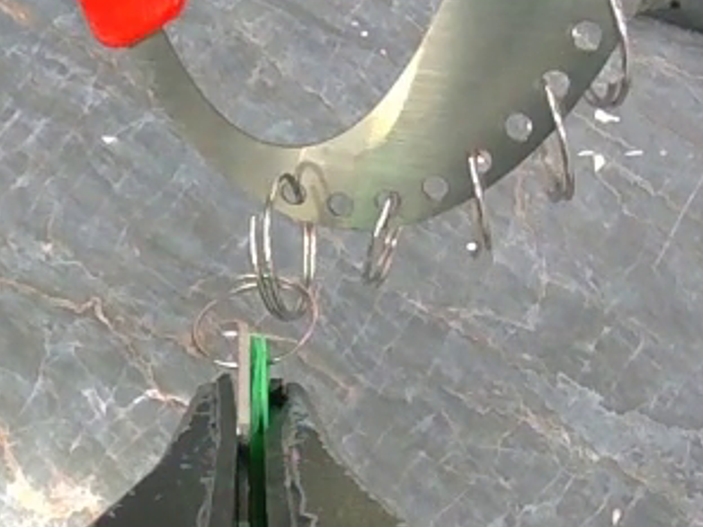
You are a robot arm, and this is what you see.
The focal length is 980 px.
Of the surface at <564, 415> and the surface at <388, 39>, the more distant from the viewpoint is the surface at <388, 39>.
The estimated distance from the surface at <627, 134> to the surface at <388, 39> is 0.119 meters.
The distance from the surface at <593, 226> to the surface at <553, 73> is 0.303 meters.
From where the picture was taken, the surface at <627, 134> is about 0.459 meters away.
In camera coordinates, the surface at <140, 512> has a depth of 0.091 meters.
